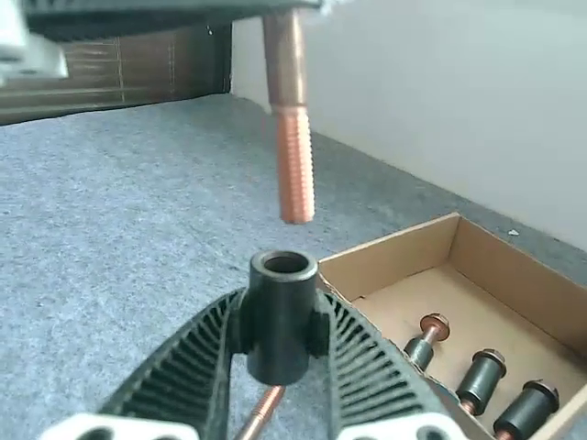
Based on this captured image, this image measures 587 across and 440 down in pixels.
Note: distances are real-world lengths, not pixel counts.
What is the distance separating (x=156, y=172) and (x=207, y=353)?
42.0cm

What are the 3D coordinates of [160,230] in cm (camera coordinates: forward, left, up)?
(37.9, 13.1, -0.9)

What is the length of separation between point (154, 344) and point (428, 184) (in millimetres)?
377

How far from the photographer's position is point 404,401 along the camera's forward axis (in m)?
0.080

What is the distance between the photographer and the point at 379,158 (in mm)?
573

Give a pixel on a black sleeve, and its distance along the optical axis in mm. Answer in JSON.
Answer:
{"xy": [280, 313], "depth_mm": 107}

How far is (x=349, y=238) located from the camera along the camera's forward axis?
0.398 m

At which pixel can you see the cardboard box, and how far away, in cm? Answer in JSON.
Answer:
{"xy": [514, 270], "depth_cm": 32.0}

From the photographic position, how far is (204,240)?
14.66 inches

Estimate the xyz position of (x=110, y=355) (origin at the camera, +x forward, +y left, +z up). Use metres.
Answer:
(0.258, 0.120, -0.084)

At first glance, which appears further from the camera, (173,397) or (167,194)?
(167,194)

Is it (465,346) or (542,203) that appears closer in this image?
(465,346)

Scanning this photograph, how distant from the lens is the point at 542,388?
24.4 centimetres

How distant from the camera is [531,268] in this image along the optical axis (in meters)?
0.309

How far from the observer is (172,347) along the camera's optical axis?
9.3cm

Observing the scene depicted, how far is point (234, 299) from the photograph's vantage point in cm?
11.3

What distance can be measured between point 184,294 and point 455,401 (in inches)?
7.86

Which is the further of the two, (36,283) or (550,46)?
(550,46)

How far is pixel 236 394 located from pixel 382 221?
0.814ft
